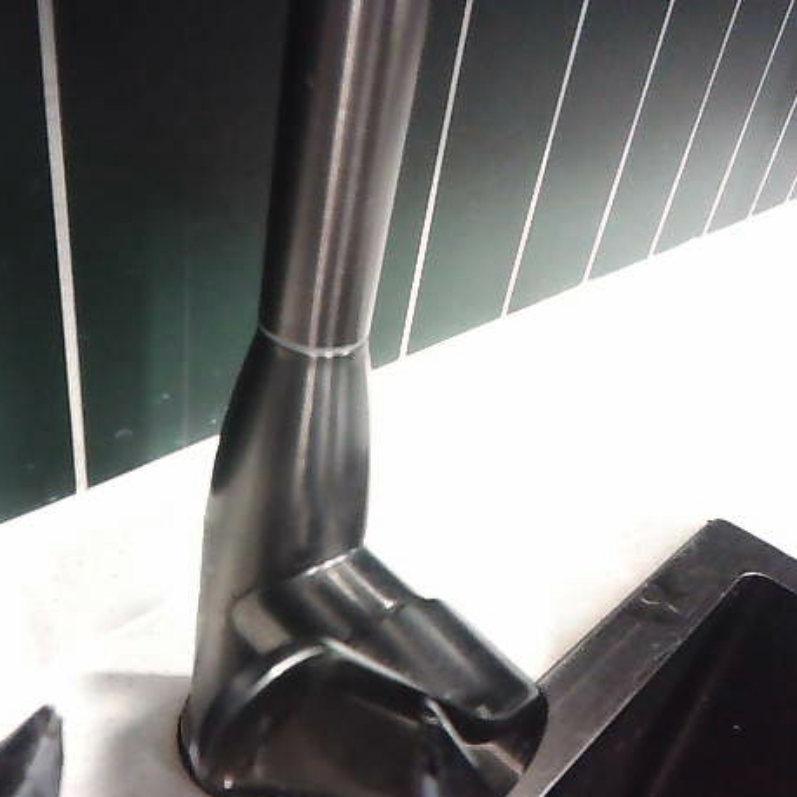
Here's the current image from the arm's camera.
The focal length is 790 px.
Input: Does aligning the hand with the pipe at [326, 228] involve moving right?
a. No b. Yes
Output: b. Yes
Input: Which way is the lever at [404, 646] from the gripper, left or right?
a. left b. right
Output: b. right
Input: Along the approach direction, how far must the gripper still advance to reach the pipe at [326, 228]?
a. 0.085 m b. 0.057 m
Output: a. 0.085 m
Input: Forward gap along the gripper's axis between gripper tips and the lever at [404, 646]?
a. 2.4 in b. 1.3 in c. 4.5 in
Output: a. 2.4 in
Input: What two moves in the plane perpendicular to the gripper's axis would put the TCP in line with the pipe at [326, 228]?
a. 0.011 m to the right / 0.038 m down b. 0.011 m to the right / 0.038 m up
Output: b. 0.011 m to the right / 0.038 m up
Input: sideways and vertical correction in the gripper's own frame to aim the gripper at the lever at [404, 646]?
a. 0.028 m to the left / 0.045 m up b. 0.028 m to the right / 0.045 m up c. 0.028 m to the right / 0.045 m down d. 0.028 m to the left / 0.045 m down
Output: c. 0.028 m to the right / 0.045 m down
